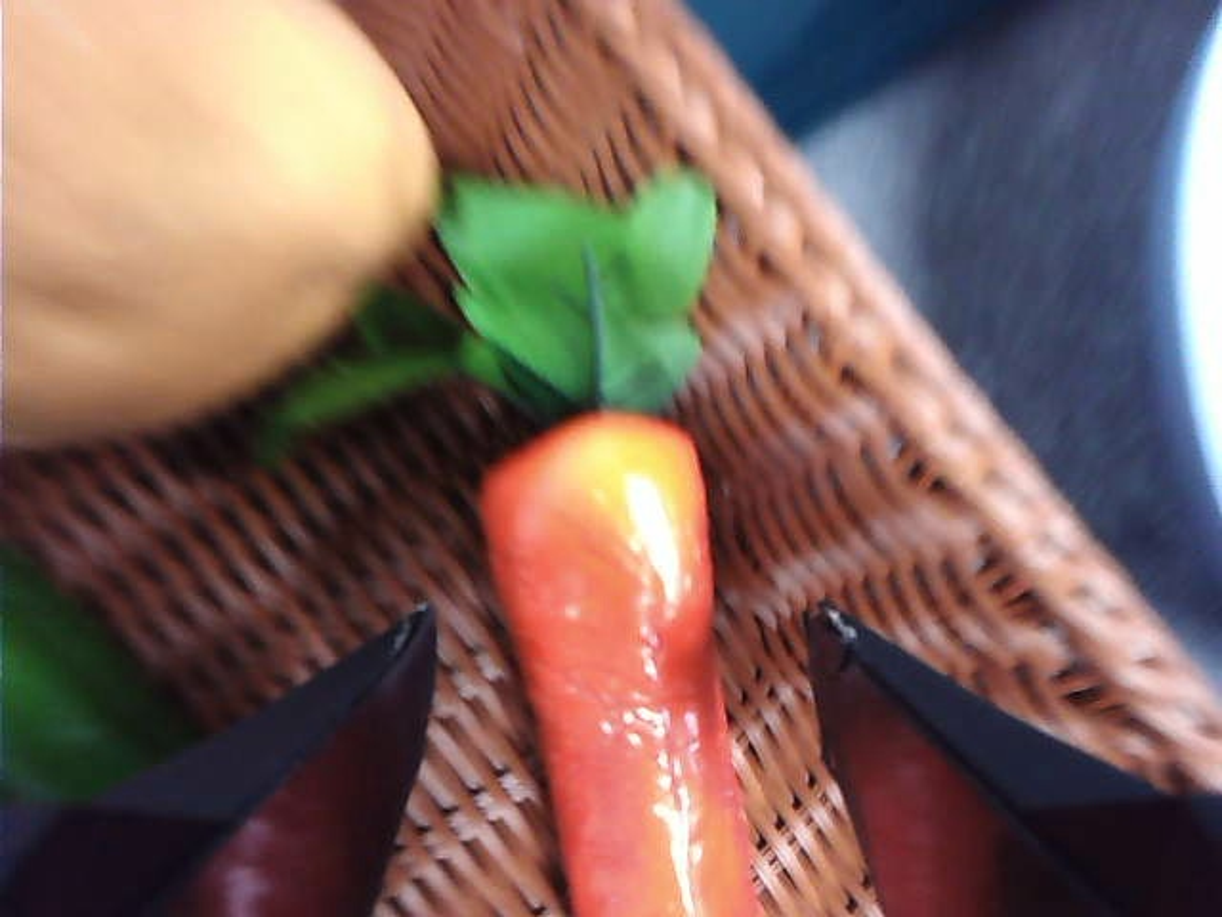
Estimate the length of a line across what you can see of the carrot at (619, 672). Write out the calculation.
Physical size ≈ 3.1 cm
Edges: (526, 685), (715, 659)
Size in the image = √((715 − 526)² + (685 − 659)²) = 191 px
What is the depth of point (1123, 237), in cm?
22.0
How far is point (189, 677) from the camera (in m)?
0.157
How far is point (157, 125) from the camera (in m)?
0.115
